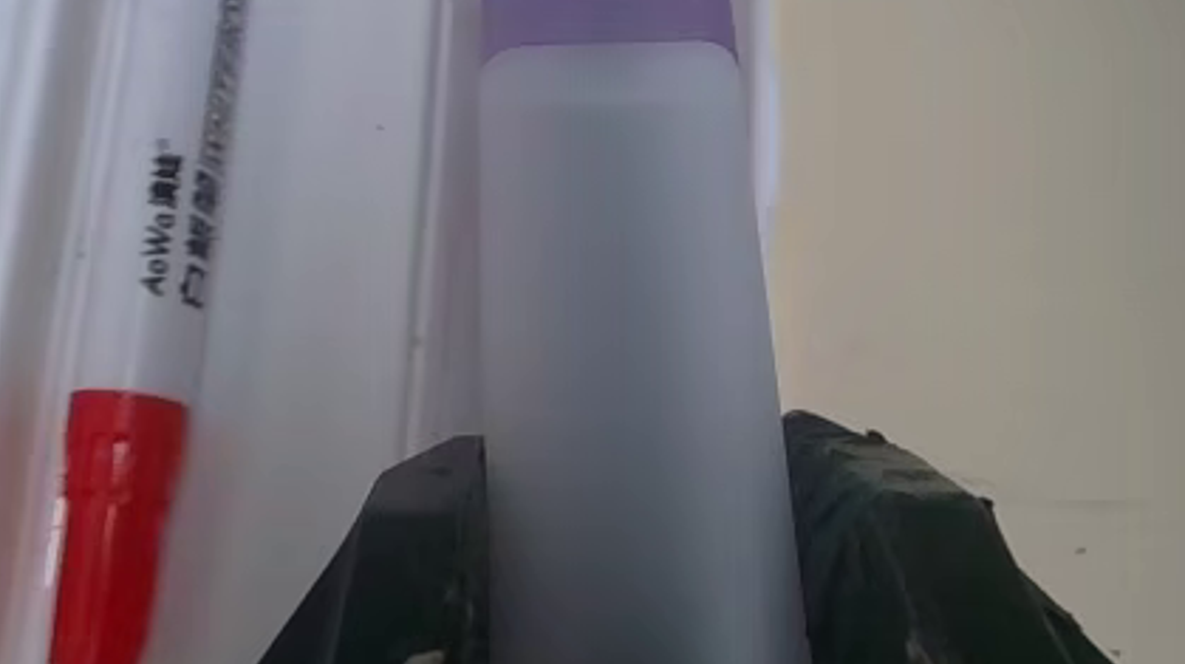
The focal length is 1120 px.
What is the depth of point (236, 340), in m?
0.135
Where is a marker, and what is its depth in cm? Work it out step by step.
Pixel: (156, 230)
Edges: (108, 180), (220, 194)
Apparent size = sqrt((220 - 108)^2 + (194 - 180)^2) = 113 px
Real size ≈ 1.4 cm
Distance from the camera = focal length * real size / apparent size = 1120 * 1.4 / 113 = 13.9 cm
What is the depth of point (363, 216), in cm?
13.8
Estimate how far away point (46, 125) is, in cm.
13.6
